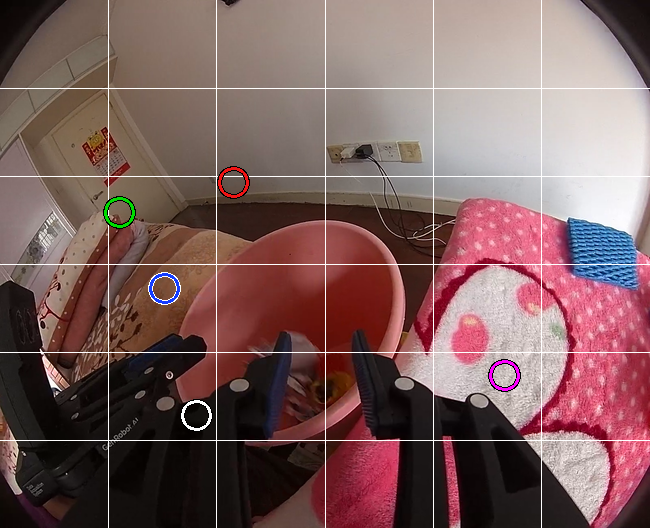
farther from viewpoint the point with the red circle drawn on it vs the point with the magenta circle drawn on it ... The point with the red circle drawn on it.
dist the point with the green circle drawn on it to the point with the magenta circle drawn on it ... 315.9 cm.
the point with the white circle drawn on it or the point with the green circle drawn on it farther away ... The point with the green circle drawn on it.
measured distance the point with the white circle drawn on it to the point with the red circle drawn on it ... 192.7 cm.
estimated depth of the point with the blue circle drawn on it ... 31.9 cm.
